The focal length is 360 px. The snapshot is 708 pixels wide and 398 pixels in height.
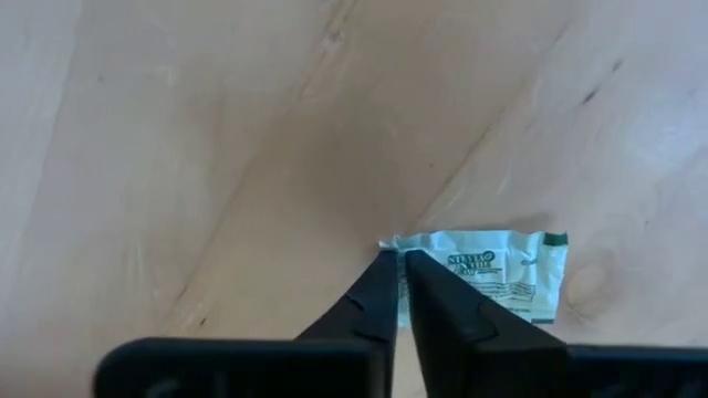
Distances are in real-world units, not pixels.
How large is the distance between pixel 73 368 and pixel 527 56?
16.5 cm

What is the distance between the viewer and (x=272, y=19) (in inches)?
2.72

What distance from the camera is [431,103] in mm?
76

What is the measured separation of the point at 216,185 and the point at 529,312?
9.1 cm

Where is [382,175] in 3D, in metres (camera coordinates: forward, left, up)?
(0.084, -0.006, 0.006)

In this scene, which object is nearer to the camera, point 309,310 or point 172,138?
point 172,138

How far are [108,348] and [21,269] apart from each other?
0.036m

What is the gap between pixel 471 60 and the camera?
0.235ft

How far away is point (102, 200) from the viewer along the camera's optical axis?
8.9 centimetres

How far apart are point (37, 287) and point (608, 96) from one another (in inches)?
6.20

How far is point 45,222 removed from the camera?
0.306ft

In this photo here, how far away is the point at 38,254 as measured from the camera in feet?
0.323

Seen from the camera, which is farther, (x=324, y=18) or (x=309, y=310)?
(x=309, y=310)

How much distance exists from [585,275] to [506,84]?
2.35 inches

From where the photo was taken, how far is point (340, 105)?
0.077m

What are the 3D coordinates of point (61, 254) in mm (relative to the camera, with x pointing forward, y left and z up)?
(98, 82, -15)

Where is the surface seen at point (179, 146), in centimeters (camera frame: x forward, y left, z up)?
(8.2, 4.1, 1.3)

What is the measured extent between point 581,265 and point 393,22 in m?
0.079

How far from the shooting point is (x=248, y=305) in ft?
0.345

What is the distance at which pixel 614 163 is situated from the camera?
81 mm

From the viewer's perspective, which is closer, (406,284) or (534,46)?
(534,46)
